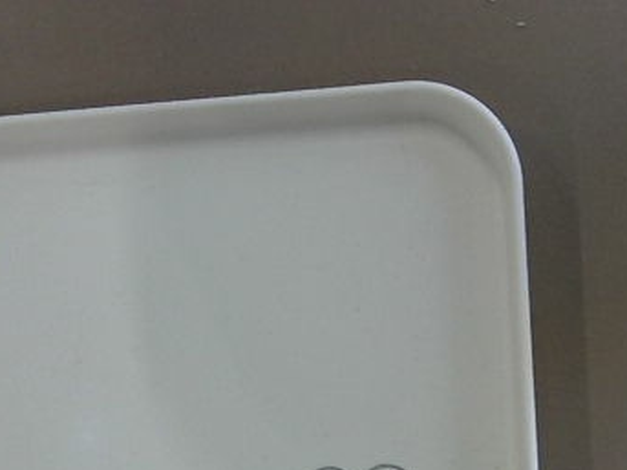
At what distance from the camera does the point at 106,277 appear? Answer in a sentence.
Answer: The camera is separated from the point at 106,277 by 12.0 inches.
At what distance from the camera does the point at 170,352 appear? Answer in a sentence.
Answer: The camera is separated from the point at 170,352 by 11.6 inches.
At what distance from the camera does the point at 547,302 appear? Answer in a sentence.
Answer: The camera is separated from the point at 547,302 by 10.3 inches.
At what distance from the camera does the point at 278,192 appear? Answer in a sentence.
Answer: The camera is separated from the point at 278,192 by 11.4 inches.
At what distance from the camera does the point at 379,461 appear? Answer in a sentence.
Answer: The camera is separated from the point at 379,461 by 10.7 inches.
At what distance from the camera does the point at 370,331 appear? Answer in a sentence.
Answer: The camera is separated from the point at 370,331 by 10.9 inches.
